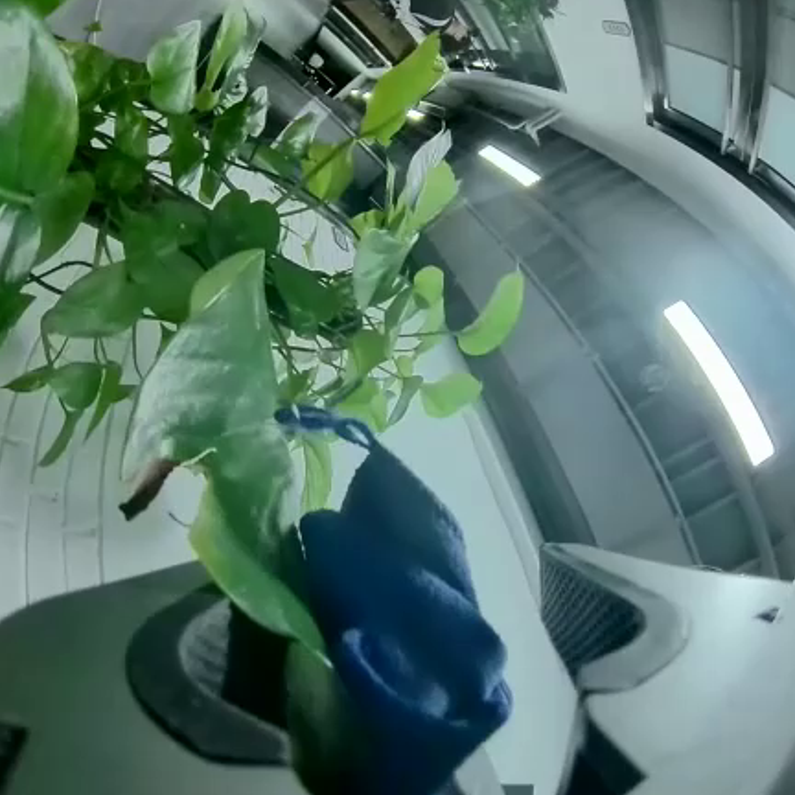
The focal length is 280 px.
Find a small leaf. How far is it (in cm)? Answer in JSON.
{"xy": [453, 392], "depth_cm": 49.5}
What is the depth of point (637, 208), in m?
2.03
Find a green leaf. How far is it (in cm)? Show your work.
Location: (494, 324)
Edges: (469, 353), (523, 281)
Span in pixels = √((523 - 469)² + (353 - 281)²) = 90 px
True span ≈ 14.9 cm
Distance from the camera = focal length · true span / span in pixels = 280 · 14.9 / 90 = 46.4 cm
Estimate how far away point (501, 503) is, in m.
1.66
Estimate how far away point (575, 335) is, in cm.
197.3
